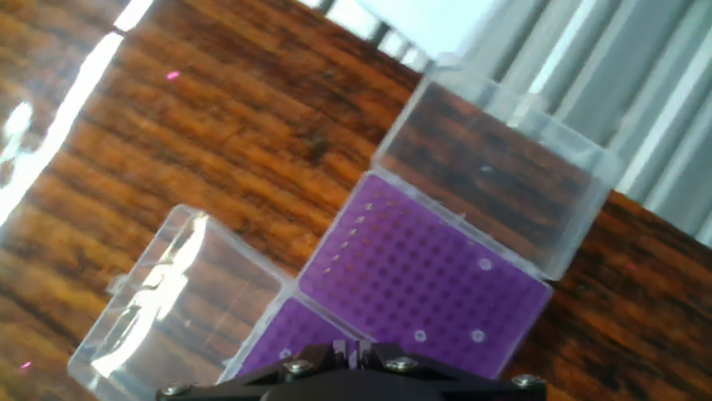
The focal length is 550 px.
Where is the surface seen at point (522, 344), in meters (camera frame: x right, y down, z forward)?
(0.106, 0.092, 0.349)

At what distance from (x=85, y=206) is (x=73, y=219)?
0.039 feet

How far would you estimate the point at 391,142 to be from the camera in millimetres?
353

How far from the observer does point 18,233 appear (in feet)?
1.190

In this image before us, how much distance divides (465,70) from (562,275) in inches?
5.70

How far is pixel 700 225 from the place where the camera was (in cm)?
34.7

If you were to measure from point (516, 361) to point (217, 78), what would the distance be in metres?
0.265

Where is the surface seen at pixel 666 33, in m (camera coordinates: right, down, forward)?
(0.199, -0.107, 0.350)

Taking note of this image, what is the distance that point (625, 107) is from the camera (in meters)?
0.351

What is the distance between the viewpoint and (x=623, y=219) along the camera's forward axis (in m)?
0.347

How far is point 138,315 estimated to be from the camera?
35.7 cm

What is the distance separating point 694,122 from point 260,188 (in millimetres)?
281

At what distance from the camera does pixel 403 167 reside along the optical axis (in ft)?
1.156

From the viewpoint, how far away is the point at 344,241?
311mm

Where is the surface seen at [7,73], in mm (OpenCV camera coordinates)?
(-229, -84, 364)

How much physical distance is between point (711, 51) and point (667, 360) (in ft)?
0.652

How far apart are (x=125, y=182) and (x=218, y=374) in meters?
0.139

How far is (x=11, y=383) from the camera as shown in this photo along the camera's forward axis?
36.2 centimetres
